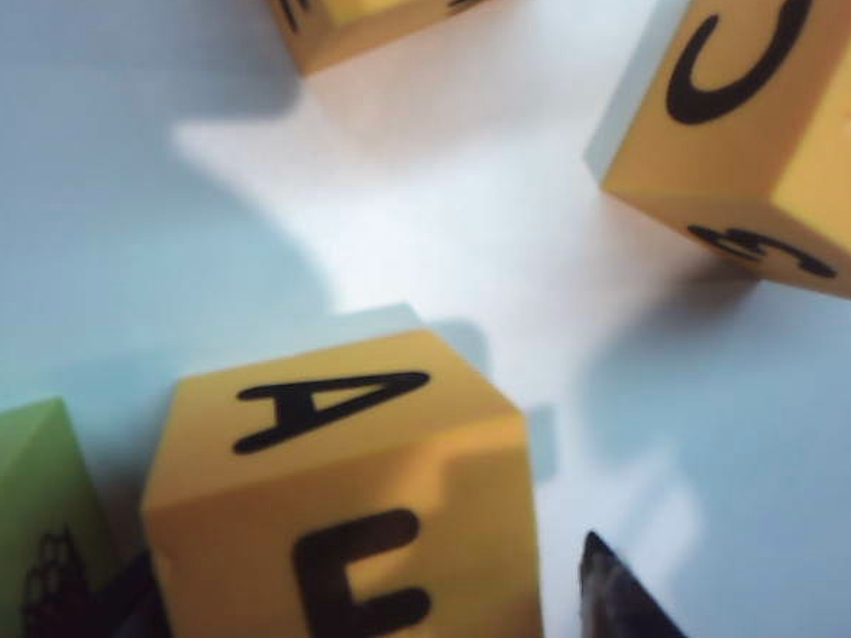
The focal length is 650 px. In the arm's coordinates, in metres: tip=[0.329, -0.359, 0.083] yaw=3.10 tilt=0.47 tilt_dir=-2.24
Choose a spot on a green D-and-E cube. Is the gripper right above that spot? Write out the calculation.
Green D-and-E cube: pixel (45, 554)
Spot straight below the gripper: (380, 555)
Error right in the image ~ -0.045 m
Error up in the image ~ 0.000 m
Image right, in the arm's axes = (cos(yaw), sin(yaw)) = (cos(3.10), sin(3.10)) = (-0.999, 0.042)
Image up, in the arm's axes = (-sin(yaw), cos(yaw)) = (-0.042, -0.999)
Move = error right * image right + error up * image up = -0.045 * (-0.999, 0.042) + 0.000 * (-0.042, -0.999) = (0.045, -0.002) m
New position = tip + move = (0.329, -0.359) + (0.045, -0.002) = (0.374, -0.361) m
Length of the move = sqrt(0.045**2 + (-0.002)**2) = 0.045 m
Lined up (within 0.02 m)? 0.045 >= 0.02, so no
